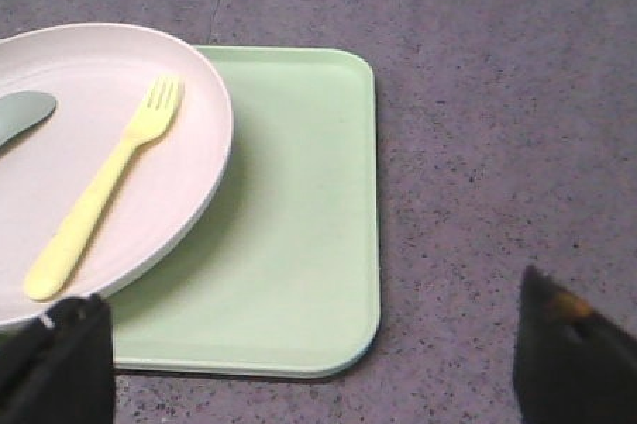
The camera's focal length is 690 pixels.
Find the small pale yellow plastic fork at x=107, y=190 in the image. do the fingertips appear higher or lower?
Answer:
The fingertips are lower in the image.
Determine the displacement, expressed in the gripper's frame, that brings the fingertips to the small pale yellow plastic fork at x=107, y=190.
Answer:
You'd move 11.6 cm left, 9.5 cm down and 27.8 cm forward.
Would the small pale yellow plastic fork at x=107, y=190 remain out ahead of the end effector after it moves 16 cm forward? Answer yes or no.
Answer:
Yes.
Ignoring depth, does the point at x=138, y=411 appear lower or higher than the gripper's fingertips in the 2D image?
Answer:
In the 2D image, the point at x=138, y=411 appears lower than the gripper's fingertips.
